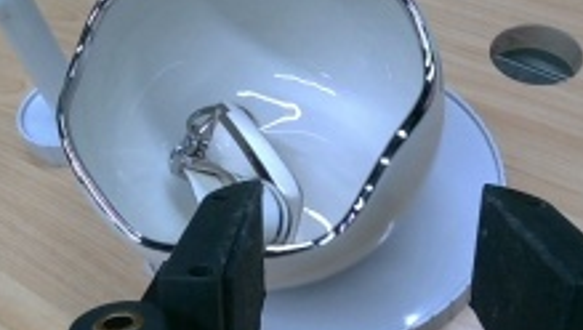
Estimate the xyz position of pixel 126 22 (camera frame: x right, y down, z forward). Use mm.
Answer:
(-63, -54, 230)

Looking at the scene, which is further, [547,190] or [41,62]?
[41,62]

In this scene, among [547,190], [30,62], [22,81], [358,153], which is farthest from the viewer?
[22,81]

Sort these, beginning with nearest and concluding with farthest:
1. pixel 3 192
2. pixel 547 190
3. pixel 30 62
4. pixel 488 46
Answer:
1. pixel 547 190
2. pixel 30 62
3. pixel 3 192
4. pixel 488 46

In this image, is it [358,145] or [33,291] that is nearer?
[358,145]

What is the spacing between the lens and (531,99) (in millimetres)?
299

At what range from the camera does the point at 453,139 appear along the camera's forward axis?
272 mm

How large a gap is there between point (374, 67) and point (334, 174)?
1.82 inches

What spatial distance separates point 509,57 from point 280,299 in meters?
0.209

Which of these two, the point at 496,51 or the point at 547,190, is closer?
the point at 547,190

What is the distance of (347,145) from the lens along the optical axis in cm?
24.6

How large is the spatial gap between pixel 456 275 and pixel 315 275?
0.222 feet

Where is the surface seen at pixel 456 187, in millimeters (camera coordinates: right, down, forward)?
(74, 10, 254)

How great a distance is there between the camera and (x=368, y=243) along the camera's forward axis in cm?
19.6

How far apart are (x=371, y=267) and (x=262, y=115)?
0.275ft

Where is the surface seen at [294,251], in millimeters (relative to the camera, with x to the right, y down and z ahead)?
(1, 27, 180)

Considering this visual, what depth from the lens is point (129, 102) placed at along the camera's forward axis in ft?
0.807

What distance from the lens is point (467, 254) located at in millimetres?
233

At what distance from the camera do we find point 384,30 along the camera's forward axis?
215 millimetres

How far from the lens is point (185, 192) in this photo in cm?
24.3

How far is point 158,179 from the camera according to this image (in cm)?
24.7

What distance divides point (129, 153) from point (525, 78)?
0.212 metres

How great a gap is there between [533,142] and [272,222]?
0.165 meters
